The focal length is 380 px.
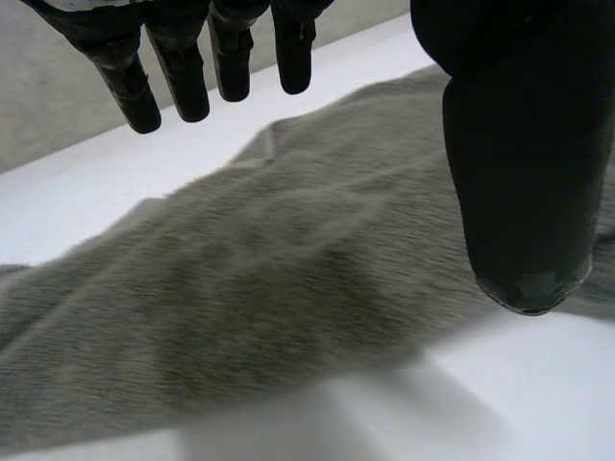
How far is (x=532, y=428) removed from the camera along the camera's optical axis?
0.208 metres

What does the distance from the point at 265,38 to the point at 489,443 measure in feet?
2.419

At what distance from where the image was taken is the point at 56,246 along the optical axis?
0.418 m

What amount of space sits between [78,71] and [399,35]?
0.582m

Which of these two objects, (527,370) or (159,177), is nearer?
(527,370)

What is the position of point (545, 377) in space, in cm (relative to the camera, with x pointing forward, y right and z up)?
(22.6, 14.3, -8.7)

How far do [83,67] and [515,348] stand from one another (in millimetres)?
690

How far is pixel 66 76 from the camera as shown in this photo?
58.5 centimetres

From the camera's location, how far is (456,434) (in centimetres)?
21.3

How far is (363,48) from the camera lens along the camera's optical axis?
0.721 m

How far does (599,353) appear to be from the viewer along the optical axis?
23.1 cm

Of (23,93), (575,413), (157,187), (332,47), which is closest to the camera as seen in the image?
(575,413)

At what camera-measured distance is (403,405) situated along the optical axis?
0.228 m

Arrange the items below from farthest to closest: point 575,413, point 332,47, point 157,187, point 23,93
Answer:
point 332,47
point 23,93
point 157,187
point 575,413

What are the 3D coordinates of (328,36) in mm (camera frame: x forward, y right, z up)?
(789, 41, 414)

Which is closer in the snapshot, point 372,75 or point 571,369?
point 571,369

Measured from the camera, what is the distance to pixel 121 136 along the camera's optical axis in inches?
24.12

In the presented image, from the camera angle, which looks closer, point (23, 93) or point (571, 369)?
point (571, 369)

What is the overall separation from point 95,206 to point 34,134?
0.241m

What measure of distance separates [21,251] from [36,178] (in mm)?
189

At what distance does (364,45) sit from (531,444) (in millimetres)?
720

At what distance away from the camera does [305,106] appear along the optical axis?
0.574 m

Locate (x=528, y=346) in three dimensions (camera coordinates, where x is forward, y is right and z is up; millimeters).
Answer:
(241, 142, -72)
